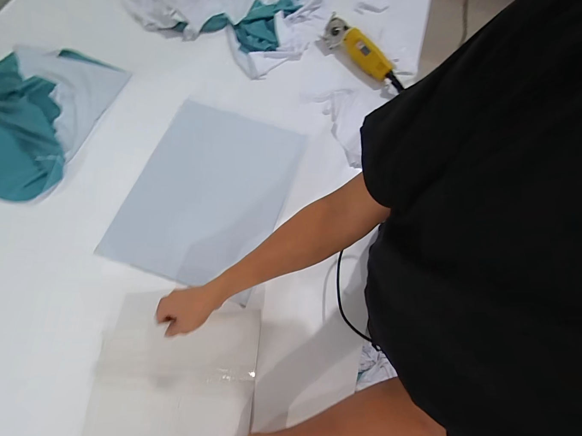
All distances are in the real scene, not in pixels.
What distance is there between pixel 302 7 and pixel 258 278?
88.7cm

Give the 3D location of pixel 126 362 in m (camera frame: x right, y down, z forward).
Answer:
(-0.304, 0.268, 0.532)

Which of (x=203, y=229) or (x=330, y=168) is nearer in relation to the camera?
(x=203, y=229)

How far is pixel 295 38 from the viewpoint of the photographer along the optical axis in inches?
34.13

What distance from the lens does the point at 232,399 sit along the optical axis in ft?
1.761

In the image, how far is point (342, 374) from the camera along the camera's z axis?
56.1 cm

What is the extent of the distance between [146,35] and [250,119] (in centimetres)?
45.0

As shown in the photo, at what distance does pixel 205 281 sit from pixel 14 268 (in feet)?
1.395

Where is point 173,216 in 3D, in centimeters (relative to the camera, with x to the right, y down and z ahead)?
(-26.2, -0.2, 64.0)

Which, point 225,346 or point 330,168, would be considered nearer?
point 225,346

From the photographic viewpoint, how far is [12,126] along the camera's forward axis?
699 mm

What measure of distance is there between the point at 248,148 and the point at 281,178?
0.389 ft

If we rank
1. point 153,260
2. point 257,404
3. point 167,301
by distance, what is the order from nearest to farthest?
1. point 167,301
2. point 257,404
3. point 153,260

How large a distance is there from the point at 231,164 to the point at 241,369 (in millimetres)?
460

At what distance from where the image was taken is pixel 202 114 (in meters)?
0.731

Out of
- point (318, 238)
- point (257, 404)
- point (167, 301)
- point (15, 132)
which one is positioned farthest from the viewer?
point (15, 132)

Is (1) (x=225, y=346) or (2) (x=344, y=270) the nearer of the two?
(1) (x=225, y=346)

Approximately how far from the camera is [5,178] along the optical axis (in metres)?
0.661

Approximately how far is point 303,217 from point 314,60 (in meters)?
0.647

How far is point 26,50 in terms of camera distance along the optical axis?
2.619 ft

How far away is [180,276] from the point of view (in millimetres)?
607

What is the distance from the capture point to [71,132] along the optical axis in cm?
70.6

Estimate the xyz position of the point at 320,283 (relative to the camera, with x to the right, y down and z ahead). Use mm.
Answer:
(61, 137, 599)
